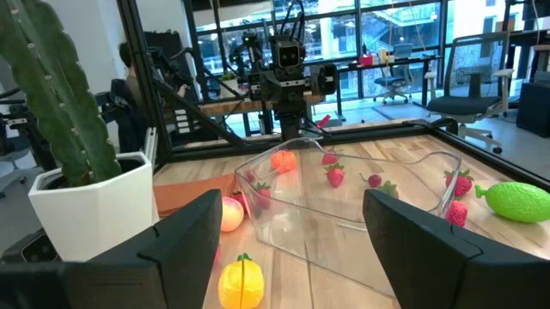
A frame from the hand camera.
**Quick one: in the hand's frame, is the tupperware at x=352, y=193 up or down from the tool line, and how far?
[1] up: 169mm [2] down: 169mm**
2

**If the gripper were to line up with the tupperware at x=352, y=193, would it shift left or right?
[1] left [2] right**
2

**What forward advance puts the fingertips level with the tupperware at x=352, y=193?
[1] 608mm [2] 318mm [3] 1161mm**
2

